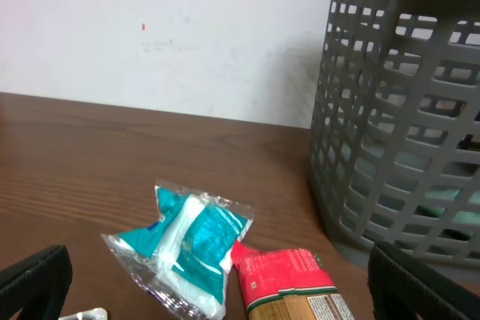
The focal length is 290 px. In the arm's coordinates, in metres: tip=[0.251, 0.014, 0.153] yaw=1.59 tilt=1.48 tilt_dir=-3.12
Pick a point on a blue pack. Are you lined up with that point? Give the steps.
Blue pack: at (187, 244)
Going straight down, the gripper lands: below the image
Offset right in the image ~ -0.009 m
Offset up in the image ~ 0.111 m
Image right, in the arm's axes = (cos(yaw), sin(yaw)) = (cos(1.59), sin(1.59)) = (-0.019, 1.000)
Image up, in the arm's axes = (-sin(yaw), cos(yaw)) = (-1.000, -0.019)
Move = offset right * image right + offset up * image up = -0.009 * (-0.019, 1.000) + 0.111 * (-1.000, -0.019) = (-0.111, -0.011) m
New position = tip + move = (0.251, 0.014) + (-0.111, -0.011) = (0.140, 0.003) m
Distance to move = sqrt((-0.111)**2 + (-0.011)**2) = 0.112 m
Lined up (within 0.02 m)? 0.112 >= 0.02, so no
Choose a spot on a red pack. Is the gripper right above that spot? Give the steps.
Red pack: at (290, 280)
Going straight down, the gripper lands: below the image
Offset right in the image ~ 0.081 m
Offset up in the image ~ 0.092 m
Image right, in the arm's axes = (cos(yaw), sin(yaw)) = (cos(1.59), sin(1.59)) = (-0.019, 1.000)
Image up, in the arm's axes = (-sin(yaw), cos(yaw)) = (-1.000, -0.019)
Move = offset right * image right + offset up * image up = 0.081 * (-0.019, 1.000) + 0.092 * (-1.000, -0.019) = (-0.094, 0.079) m
New position = tip + move = (0.251, 0.014) + (-0.094, 0.079) = (0.157, 0.093) m
Distance to move = sqrt((-0.094)**2 + 0.079**2) = 0.123 m
Lined up (within 0.02 m)? 0.123 >= 0.02, so no
